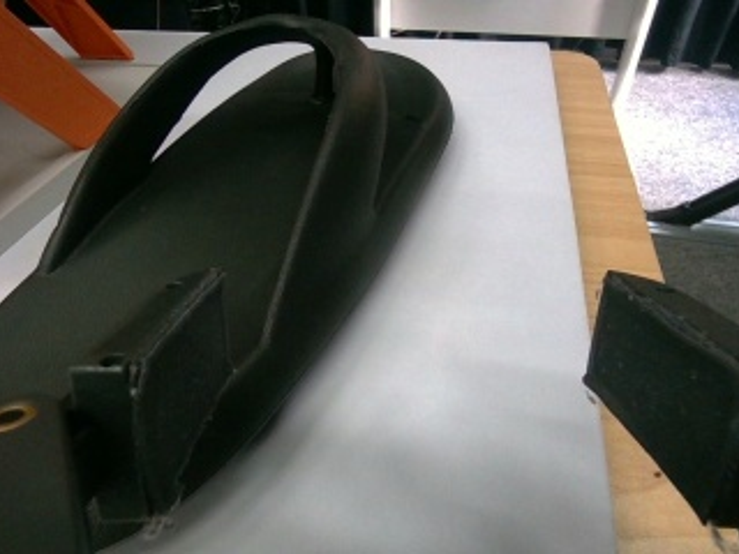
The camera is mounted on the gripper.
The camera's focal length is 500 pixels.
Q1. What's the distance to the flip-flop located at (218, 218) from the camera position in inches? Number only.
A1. 7.0

